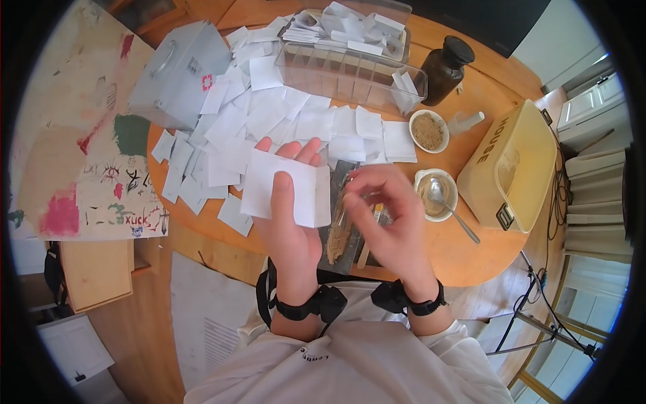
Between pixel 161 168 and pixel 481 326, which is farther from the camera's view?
pixel 481 326

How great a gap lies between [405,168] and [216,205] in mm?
388

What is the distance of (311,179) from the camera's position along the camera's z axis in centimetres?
21.4

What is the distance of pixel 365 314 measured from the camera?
348mm

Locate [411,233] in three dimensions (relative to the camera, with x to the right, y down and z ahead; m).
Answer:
(0.084, 0.036, 0.182)

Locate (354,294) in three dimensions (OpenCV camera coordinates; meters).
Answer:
(0.064, 0.199, 0.378)

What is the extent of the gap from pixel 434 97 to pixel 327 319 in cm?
47.1

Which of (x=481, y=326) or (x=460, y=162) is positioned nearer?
(x=460, y=162)

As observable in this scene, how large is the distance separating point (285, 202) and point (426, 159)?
33.4 cm

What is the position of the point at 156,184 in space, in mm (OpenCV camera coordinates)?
(-426, -26, 406)

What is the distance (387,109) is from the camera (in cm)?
39.5

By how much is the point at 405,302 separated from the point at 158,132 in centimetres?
65.7

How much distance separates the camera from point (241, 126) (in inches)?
14.94

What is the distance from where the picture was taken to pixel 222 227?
387 mm

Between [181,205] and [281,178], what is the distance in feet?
1.24

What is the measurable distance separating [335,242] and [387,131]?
241mm

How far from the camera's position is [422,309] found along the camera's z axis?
0.22 m

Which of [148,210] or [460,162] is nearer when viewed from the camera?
[460,162]

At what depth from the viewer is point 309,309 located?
0.25m

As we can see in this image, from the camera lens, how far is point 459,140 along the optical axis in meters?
0.39

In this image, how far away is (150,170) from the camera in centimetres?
41.1
